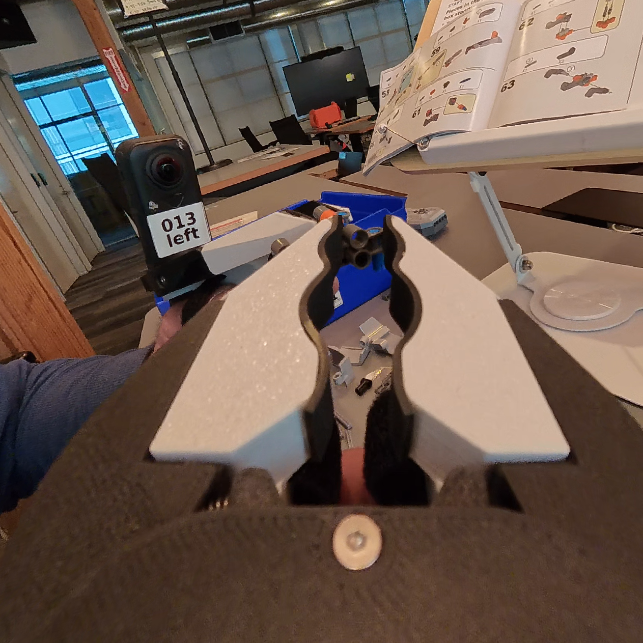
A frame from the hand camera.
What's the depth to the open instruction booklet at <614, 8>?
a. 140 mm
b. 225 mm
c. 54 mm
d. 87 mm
b

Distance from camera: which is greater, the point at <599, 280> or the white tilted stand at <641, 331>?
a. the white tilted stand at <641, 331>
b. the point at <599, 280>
b

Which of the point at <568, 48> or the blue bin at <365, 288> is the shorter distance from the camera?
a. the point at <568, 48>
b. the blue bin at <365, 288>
a

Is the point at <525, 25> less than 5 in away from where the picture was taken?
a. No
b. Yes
a

